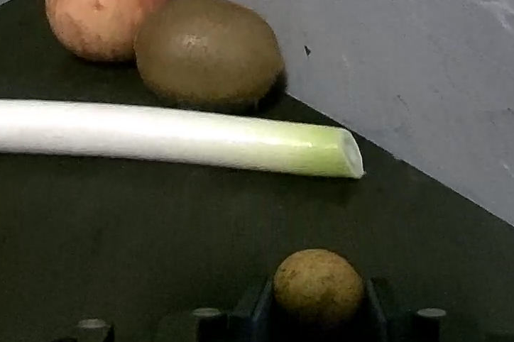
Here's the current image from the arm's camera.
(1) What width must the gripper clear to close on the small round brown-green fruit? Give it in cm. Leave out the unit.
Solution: 2.7
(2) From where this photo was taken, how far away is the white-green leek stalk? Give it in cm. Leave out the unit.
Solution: 19.7
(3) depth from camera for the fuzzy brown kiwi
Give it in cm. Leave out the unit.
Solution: 20.9
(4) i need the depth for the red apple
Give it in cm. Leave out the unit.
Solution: 22.3
